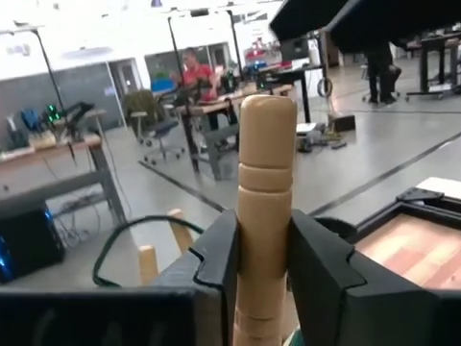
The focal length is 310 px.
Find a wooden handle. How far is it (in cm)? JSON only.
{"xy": [269, 111], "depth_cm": 8.3}
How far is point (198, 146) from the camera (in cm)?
399.5
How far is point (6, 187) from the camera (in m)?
2.716
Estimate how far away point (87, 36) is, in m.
4.150
